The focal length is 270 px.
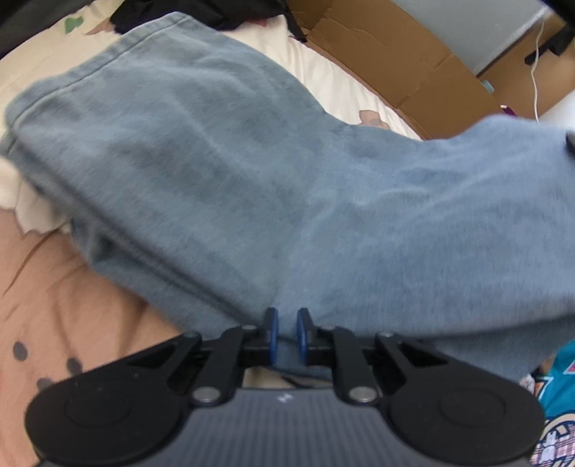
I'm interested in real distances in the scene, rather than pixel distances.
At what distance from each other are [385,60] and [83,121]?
619 millimetres

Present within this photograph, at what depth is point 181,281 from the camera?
0.116 m

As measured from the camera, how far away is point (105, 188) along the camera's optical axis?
0.301ft

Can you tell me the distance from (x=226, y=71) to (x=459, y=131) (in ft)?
1.860

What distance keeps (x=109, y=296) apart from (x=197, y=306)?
0.184 ft

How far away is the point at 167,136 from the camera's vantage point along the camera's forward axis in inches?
4.63

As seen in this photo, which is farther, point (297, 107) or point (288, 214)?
point (297, 107)

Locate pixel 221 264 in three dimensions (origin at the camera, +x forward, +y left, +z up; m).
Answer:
(0.126, 0.031, -0.005)

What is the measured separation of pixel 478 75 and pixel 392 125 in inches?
14.48

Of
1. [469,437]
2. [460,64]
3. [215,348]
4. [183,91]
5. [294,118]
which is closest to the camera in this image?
[469,437]

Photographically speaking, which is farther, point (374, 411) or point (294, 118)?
point (294, 118)

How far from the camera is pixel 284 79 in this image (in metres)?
0.212

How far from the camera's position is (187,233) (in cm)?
11.8

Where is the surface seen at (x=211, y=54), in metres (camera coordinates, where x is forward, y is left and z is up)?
(0.169, 0.062, 0.166)

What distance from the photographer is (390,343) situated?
8.6 cm

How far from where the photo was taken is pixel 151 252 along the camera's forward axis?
0.105m

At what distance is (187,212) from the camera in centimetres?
12.4
